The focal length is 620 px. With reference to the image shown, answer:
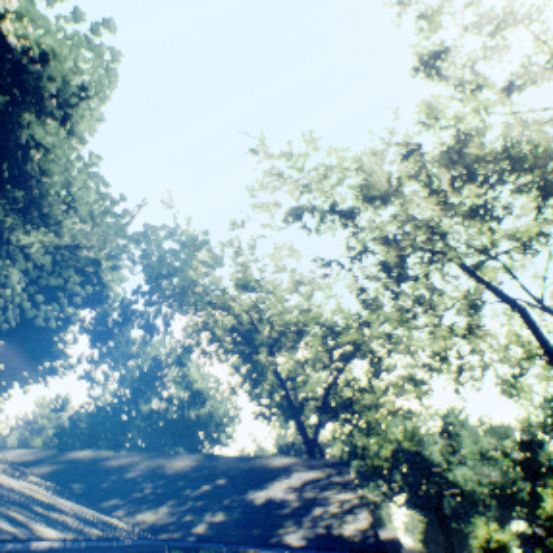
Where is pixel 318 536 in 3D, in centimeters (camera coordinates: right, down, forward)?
(68, 502, 1232)

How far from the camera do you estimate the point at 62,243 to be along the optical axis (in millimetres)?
18003

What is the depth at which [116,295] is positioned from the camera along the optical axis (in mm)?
26381

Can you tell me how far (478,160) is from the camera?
24.0 meters

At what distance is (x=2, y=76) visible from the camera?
17.9m

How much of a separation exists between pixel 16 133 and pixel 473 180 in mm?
15578

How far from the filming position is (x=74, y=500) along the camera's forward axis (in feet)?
39.3

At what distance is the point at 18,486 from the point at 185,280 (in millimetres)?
16643

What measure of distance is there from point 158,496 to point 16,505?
7.48 metres

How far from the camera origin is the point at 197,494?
14.3 m

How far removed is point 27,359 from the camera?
24.4 meters

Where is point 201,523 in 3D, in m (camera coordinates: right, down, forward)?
(-1.64, 5.07, 12.60)

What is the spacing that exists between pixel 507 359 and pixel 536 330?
1787 millimetres

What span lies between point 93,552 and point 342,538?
16.1ft

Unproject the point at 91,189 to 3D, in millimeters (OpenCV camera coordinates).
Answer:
(-5837, -2724, 18443)

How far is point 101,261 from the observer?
84.9 ft

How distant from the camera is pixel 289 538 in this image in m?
12.1
